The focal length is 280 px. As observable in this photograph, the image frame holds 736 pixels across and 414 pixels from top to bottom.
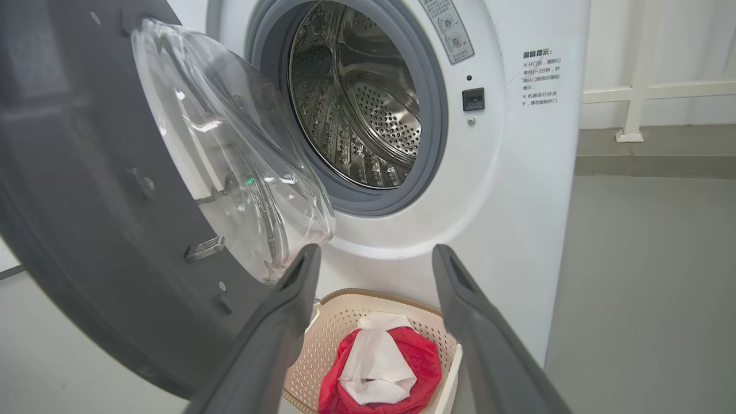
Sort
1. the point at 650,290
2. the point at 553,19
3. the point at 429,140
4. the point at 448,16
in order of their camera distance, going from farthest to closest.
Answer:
the point at 650,290, the point at 429,140, the point at 448,16, the point at 553,19

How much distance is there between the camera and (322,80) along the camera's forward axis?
2.369 feet

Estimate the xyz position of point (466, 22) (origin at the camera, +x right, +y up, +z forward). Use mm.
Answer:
(97, 201, 266)

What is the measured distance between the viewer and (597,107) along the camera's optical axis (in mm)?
1001

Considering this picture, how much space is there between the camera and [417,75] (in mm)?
313

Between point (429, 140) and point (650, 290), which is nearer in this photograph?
point (429, 140)

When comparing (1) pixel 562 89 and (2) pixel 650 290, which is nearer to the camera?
(1) pixel 562 89

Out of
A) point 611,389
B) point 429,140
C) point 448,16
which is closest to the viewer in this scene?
point 448,16

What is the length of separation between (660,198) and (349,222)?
3.061 ft

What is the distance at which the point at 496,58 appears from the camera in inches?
10.53

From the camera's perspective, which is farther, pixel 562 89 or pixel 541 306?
pixel 541 306

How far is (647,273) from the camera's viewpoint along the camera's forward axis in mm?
606

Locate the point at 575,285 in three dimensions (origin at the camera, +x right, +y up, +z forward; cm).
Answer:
(48.3, -12.6, 63.3)

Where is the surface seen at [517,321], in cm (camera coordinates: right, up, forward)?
(23.9, -14.3, 43.7)

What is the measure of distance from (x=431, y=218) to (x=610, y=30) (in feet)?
3.379

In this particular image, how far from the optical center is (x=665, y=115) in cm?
94.9

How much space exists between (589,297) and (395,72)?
67.8 centimetres

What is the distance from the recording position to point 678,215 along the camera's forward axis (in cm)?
71.3

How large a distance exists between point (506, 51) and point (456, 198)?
180 mm

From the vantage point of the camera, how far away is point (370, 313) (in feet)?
1.975

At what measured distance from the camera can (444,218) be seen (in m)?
0.414

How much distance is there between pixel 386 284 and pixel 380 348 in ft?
0.407

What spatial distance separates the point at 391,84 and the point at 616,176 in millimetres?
827
